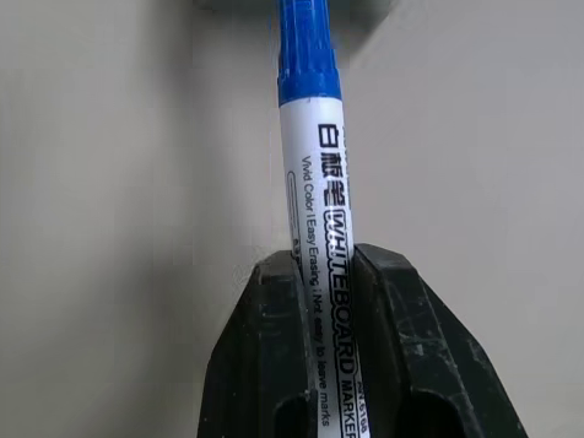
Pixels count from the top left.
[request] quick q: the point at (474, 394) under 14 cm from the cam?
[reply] Yes.
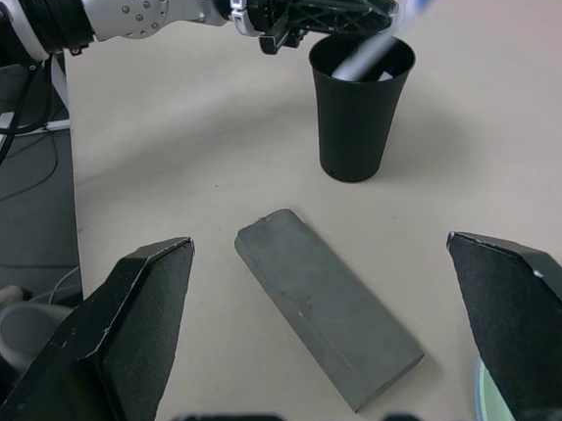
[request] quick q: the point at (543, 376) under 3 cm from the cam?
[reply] No.
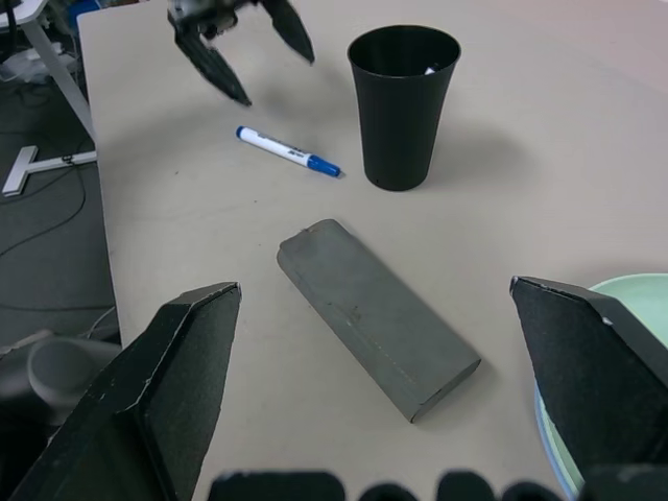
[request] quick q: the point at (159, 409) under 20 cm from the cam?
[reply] Yes.
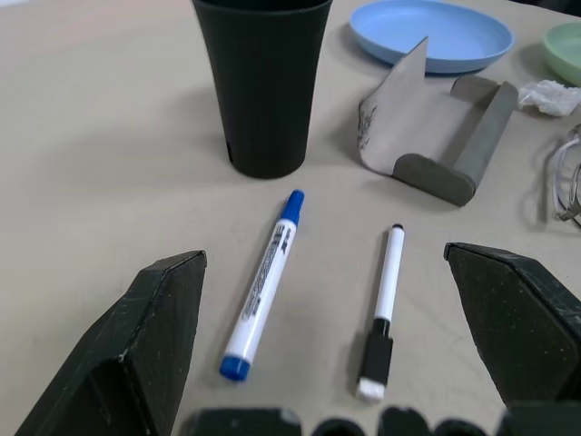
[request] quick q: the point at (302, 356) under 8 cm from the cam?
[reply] No.
